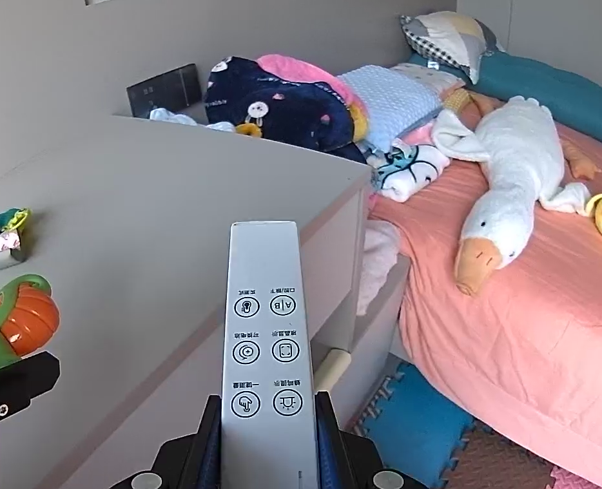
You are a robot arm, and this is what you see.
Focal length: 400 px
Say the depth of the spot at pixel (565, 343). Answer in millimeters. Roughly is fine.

636

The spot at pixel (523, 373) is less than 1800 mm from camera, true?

yep

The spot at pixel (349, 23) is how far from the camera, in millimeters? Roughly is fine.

1213

